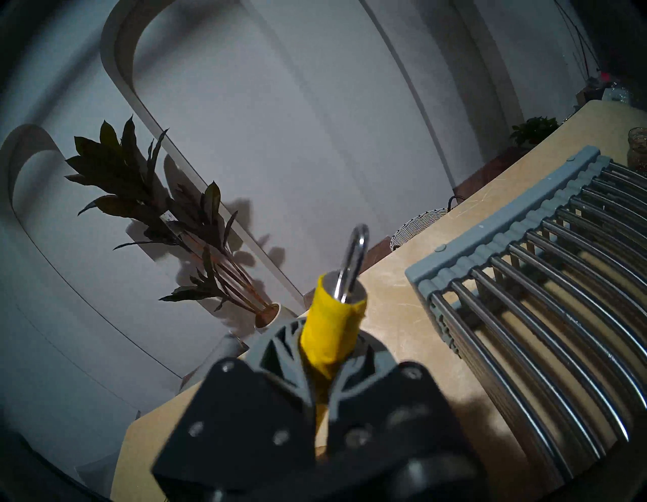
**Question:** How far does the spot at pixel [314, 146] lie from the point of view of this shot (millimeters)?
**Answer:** About 1477 mm.

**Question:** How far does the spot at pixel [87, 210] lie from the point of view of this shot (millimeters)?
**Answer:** About 1313 mm.

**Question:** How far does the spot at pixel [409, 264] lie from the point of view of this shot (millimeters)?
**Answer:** About 336 mm.

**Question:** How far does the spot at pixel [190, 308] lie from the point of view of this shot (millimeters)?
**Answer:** About 1690 mm.

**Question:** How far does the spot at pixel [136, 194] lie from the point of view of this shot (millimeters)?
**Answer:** About 1029 mm.

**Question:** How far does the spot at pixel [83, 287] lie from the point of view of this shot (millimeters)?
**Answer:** About 1478 mm.

